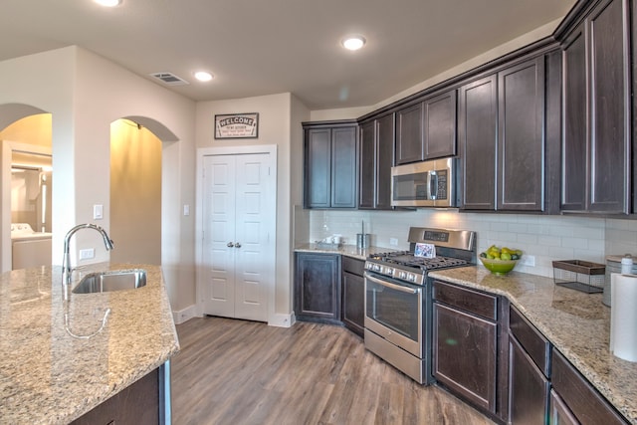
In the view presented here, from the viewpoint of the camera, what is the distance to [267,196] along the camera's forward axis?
3898mm

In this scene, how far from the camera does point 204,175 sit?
13.5ft

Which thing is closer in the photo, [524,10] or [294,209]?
[524,10]

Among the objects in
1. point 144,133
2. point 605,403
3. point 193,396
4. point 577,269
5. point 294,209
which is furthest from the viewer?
point 144,133

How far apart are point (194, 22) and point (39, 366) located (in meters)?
2.28

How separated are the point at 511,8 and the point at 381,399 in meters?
2.87

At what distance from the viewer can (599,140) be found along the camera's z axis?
1.49 meters

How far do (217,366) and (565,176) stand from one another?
301 centimetres

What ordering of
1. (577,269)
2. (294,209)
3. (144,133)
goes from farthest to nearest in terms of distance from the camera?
1. (144,133)
2. (294,209)
3. (577,269)

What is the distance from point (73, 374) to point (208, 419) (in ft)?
5.08

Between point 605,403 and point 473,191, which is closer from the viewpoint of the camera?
point 605,403

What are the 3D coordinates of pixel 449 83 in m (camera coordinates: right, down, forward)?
(1.10, -1.08, 2.70)

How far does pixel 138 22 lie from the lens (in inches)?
91.4

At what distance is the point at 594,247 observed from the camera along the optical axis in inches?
84.4

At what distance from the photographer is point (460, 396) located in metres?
2.35

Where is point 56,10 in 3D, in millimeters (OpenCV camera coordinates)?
(-1777, -1369, 2182)

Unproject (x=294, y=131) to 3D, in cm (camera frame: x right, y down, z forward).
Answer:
(-30, -98, 393)

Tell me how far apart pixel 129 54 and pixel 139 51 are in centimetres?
13

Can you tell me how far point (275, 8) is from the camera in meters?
2.15

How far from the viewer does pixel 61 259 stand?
8.75ft

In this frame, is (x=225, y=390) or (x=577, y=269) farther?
(x=225, y=390)

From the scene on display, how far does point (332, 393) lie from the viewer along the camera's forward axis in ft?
8.13

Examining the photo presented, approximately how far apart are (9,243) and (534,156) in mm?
5961
